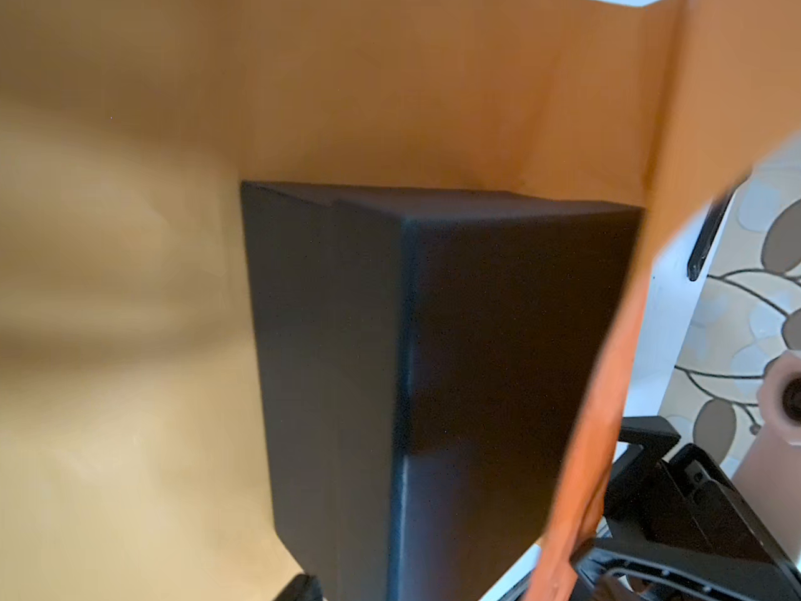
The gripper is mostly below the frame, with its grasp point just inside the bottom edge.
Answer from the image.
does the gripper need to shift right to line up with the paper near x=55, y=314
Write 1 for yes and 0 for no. 0
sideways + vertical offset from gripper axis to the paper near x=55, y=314 95 mm to the left; 53 mm up
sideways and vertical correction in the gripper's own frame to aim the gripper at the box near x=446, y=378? 3 mm to the left; 40 mm up
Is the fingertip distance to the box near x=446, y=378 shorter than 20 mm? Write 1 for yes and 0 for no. 0
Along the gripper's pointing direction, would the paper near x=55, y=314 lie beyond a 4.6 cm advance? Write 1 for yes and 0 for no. 0
